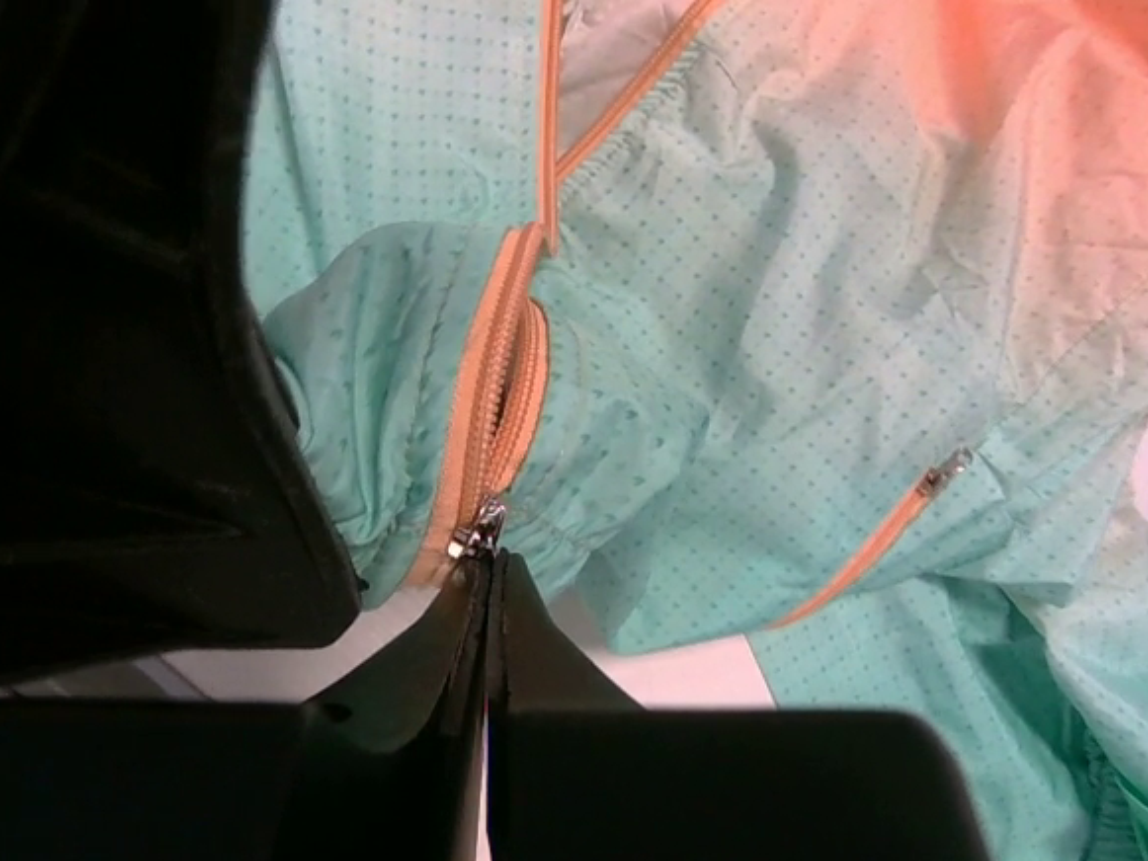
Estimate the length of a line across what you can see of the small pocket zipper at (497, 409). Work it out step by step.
Physical size ≈ 1.6 cm
Opposite edges: (455, 399), (538, 419)
Size in the image = sqrt((538 - 455)^2 + (419 - 399)^2) = 85 px
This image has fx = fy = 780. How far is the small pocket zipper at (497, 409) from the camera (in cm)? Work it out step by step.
Distance from the camera = focal length * physical size / size in the image = 780 * 1.6 / 85 = 14.7 cm
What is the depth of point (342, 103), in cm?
25.9
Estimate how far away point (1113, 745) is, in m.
0.321
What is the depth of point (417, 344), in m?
0.136
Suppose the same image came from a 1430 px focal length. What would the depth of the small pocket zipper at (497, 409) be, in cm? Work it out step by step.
Distance from the camera = focal length * physical size / size in the image = 1430 * 1.6 / 85 = 26.9 cm
